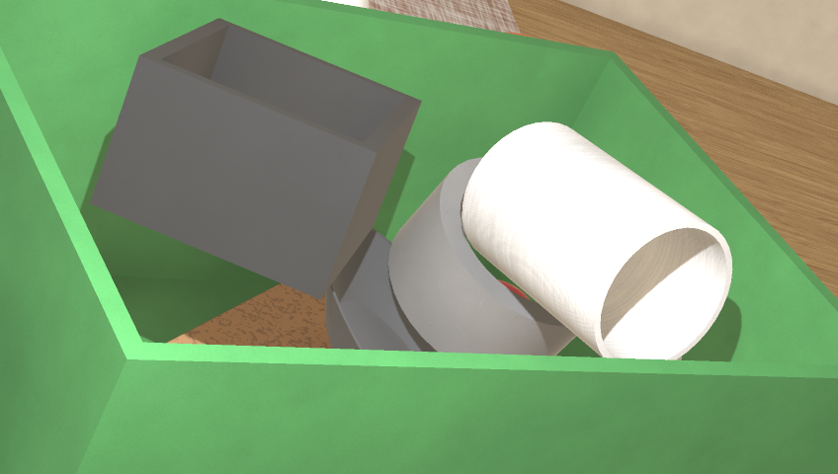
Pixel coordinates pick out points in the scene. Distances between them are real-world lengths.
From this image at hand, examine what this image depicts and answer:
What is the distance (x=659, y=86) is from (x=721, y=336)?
106.18 inches

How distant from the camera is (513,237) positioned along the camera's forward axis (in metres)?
0.74

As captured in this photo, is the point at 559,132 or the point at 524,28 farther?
the point at 524,28

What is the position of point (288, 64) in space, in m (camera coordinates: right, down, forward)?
(-0.059, -0.077, 0.763)

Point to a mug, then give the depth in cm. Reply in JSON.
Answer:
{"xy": [584, 236], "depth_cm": 70.9}

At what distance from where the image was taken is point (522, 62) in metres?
0.88

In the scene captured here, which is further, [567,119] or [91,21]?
[567,119]

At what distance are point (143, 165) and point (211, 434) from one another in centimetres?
14.3

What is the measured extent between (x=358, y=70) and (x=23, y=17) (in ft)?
0.57

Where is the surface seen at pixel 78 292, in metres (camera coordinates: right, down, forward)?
(-0.111, 0.018, 0.557)

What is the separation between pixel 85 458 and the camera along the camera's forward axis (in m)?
0.55

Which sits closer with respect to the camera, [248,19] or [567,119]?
[248,19]

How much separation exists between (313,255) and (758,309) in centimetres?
25.2

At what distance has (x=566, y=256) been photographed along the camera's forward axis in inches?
28.05

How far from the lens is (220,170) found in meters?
0.66

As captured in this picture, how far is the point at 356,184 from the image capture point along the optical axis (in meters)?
0.66

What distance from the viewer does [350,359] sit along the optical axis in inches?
22.73

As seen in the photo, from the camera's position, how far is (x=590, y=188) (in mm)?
725
